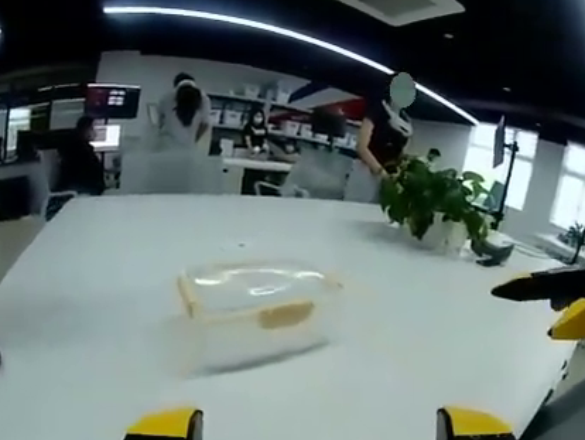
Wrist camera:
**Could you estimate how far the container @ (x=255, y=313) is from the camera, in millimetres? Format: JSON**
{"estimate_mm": 269}

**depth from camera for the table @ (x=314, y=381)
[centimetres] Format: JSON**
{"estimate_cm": 27.7}

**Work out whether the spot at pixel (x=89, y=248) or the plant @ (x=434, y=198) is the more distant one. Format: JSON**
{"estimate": "plant @ (x=434, y=198)"}

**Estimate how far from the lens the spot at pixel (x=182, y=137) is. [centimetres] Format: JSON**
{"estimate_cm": 237.8}

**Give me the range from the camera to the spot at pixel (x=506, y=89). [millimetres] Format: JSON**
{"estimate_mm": 3606}

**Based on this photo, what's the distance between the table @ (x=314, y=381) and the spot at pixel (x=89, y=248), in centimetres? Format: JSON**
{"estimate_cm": 53.3}

